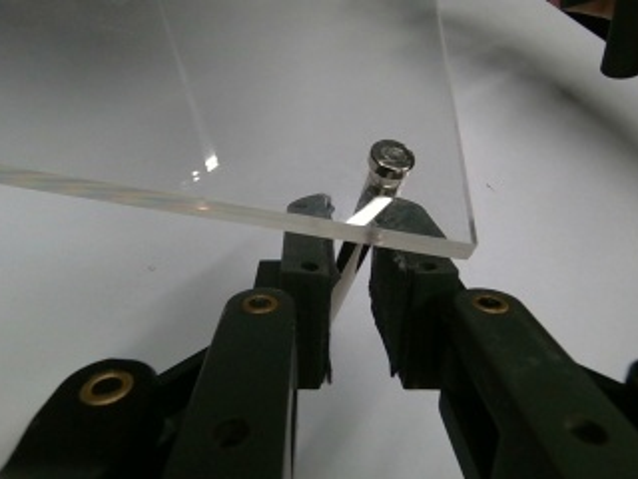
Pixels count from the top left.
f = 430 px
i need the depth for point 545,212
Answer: 208 millimeters.
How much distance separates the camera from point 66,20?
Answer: 167 millimeters.
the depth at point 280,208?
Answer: 152 millimeters.
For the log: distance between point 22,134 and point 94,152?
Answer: 21 millimeters.
